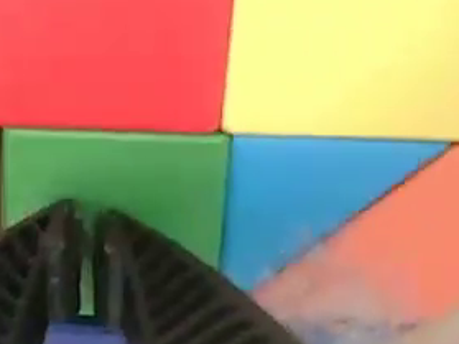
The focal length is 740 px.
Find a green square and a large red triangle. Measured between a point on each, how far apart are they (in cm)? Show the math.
Green square: pixel (166, 178), depth ≈ 11.6 cm
Large red triangle: pixel (68, 5), depth ≈ 10.5 cm
Gap across the image ≈ 2.9 cm
Depth gap = 11.6 − 10.5 = 1.1 cm
Distance = √(gap across the image² + depth gap²) = √(2.9² + 1.1²) = 3.1 cm
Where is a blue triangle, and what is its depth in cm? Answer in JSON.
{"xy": [295, 186], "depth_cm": 11.9}
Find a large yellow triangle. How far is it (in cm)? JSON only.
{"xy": [400, 13], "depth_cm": 10.7}
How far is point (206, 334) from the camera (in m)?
0.10
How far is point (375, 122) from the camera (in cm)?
11.4
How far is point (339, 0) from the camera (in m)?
0.11
